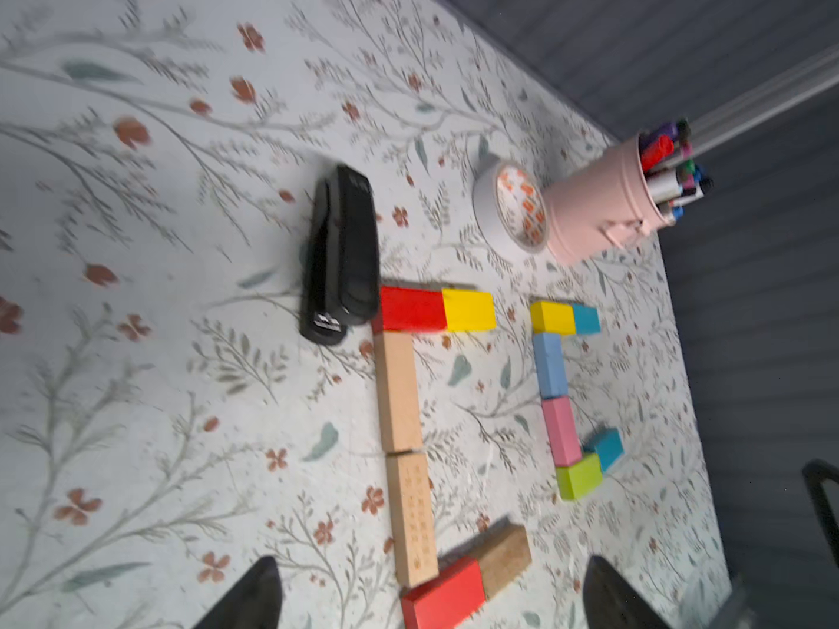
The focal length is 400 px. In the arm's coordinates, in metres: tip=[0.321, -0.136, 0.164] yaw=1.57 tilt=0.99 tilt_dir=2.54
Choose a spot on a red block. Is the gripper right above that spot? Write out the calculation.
Red block: at (441, 604)
Going straight down, the gripper lands at: (241, 526)
Offset right in the picture ≈ 0.125 m
Offset up in the picture ≈ -0.052 m
Picture right, in the arm's axes = (cos(yaw), sin(yaw)) = (cos(1.57), sin(1.57)) = (0.001, 1.000)
Picture up, in the arm's axes = (-sin(yaw), cos(yaw)) = (-1.000, 0.001)
Move = offset right × picture right + offset up × picture up = 0.125 × (0.001, 1.000) + (-0.052) × (-1.000, 0.001) = (0.052, 0.125) m
New position = tip + move = (0.321, -0.136) + (0.052, 0.125) = (0.373, -0.011) m
Length of the move = √(0.052² + 0.125²) = 0.135 m
Lined up (within 0.02 m)? 0.135 ≥ 0.02, so no
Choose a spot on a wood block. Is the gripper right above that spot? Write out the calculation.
Wood block: at (409, 489)
Going straight down, the gripper lands at: (241, 526)
Offset right in the picture ≈ 0.098 m
Offset up in the picture ≈ 0.015 m
Picture right, in the arm's axes = (cos(yaw), sin(yaw)) = (cos(1.57), sin(1.57)) = (0.001, 1.000)
Picture up, in the arm's axes = (-sin(yaw), cos(yaw)) = (-1.000, 0.001)
Move = offset right × picture right + offset up × picture up = 0.098 × (0.001, 1.000) + 0.015 × (-1.000, 0.001) = (-0.015, 0.098) m
New position = tip + move = (0.321, -0.136) + (-0.015, 0.098) = (0.306, -0.038) m
Length of the move = √((-0.015)² + 0.098²) = 0.099 m
Lined up (within 0.02 m)? 0.099 ≥ 0.02, so no
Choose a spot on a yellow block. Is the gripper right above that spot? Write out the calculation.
Yellow block: at (468, 307)
Going straight down, the gripper lands at: (241, 526)
Offset right in the picture ≈ 0.152 m
Offset up in the picture ≈ 0.147 m
Picture right, in the arm's axes = (cos(yaw), sin(yaw)) = (cos(1.57), sin(1.57)) = (0.001, 1.000)
Picture up, in the arm's axes = (-sin(yaw), cos(yaw)) = (-1.000, 0.001)
Move = offset right × picture right + offset up × picture up = 0.152 × (0.001, 1.000) + 0.147 × (-1.000, 0.001) = (-0.147, 0.152) m
New position = tip + move = (0.321, -0.136) + (-0.147, 0.152) = (0.174, 0.016) m
Length of the move = √((-0.147)² + 0.152²) = 0.211 m
Lined up (within 0.02 m)? 0.211 ≥ 0.02, so no
